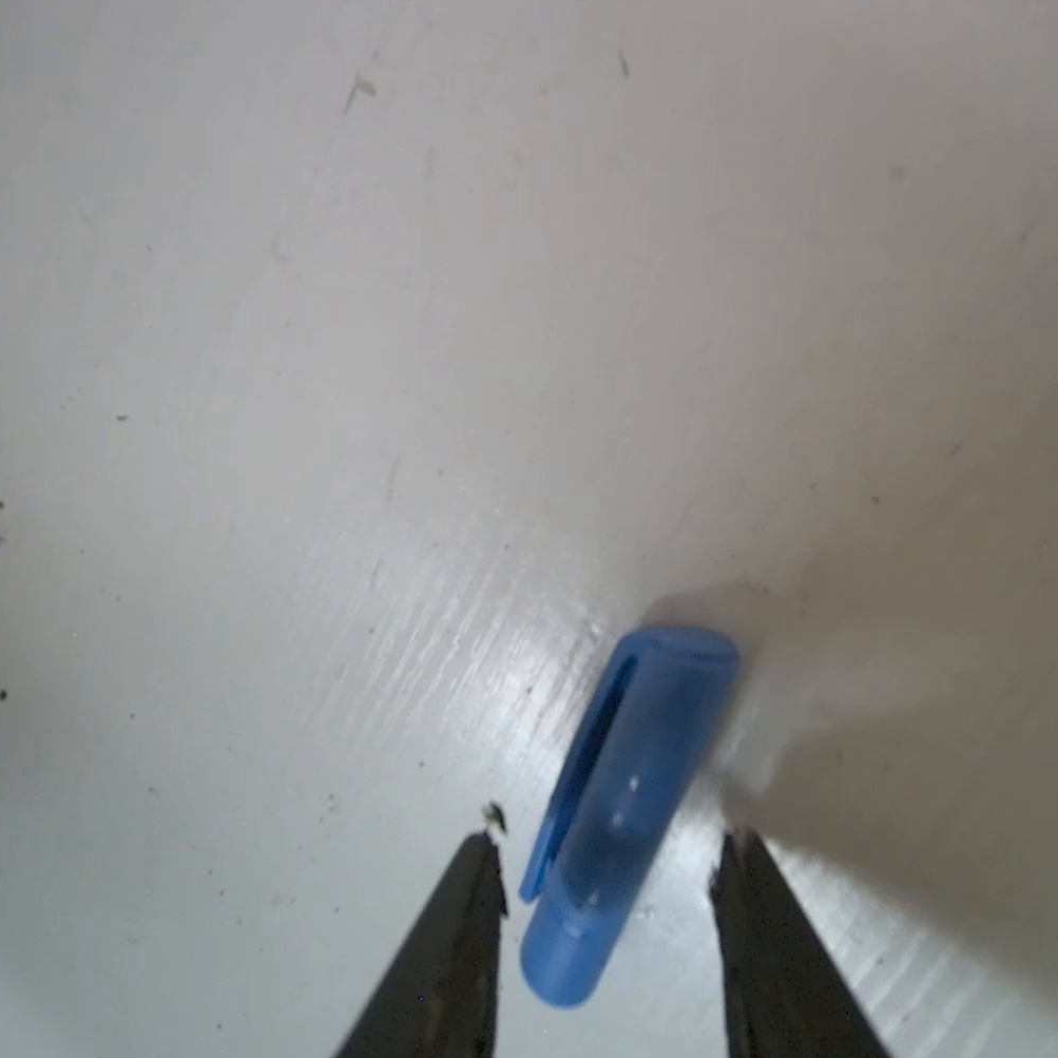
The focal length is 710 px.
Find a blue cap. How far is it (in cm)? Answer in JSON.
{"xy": [618, 797], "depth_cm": 9.5}
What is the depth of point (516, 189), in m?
0.10
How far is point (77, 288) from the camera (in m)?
0.13
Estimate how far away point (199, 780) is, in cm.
13.5
